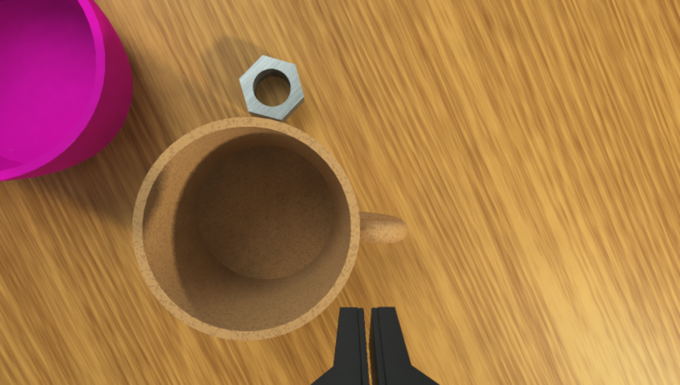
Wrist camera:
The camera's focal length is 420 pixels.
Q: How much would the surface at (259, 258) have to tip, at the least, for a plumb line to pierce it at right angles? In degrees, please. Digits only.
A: 0
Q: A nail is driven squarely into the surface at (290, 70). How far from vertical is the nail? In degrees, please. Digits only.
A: 1
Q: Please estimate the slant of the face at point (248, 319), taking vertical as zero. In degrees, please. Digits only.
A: 0
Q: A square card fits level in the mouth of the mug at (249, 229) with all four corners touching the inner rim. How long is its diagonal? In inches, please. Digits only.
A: 3.1
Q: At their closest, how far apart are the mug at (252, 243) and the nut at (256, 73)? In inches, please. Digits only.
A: 0.4
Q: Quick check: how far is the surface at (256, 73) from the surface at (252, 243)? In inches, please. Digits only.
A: 3.8
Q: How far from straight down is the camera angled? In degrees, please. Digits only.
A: 6
